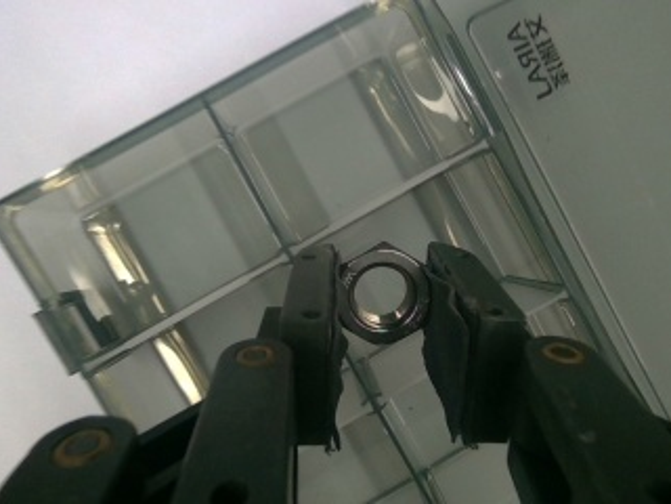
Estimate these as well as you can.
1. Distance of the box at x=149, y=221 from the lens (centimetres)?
15.8 centimetres
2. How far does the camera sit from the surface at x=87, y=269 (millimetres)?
158 millimetres
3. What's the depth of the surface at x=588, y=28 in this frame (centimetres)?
15.0 centimetres
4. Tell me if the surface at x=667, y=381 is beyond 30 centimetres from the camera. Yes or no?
No
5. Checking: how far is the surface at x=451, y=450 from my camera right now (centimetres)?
16.9 centimetres
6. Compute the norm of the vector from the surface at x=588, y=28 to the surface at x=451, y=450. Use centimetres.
15.5 centimetres
